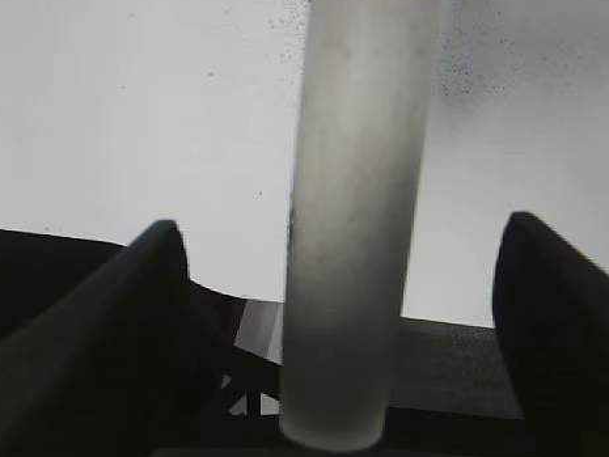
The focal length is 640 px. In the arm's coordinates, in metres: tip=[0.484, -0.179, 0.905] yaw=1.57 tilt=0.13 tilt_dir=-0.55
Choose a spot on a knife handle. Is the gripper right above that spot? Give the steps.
Knife handle: at (360, 132)
Spot straight below the gripper: (343, 269)
Error right in the picture ≈ 0.003 m
Error up in the picture ≈ 0.039 m
Picture right, in the arm's axes = (cos(yaw), sin(yaw)) = (cos(1.57), sin(1.57)) = (0.001, 1.000)
Picture up, in the arm's axes = (-sin(yaw), cos(yaw)) = (-1.000, 0.001)
Move = error right × picture right + error up × picture up = 0.003 × (0.001, 1.000) + 0.039 × (-1.000, 0.001) = (-0.039, 0.003) m
New position = tip + move = (0.484, -0.179) + (-0.039, 0.003) = (0.445, -0.176) m
Distance to move = √((-0.039)² + 0.003²) = 0.039 m
Lined up (within 0.02 m)? 0.039 ≥ 0.02, so no
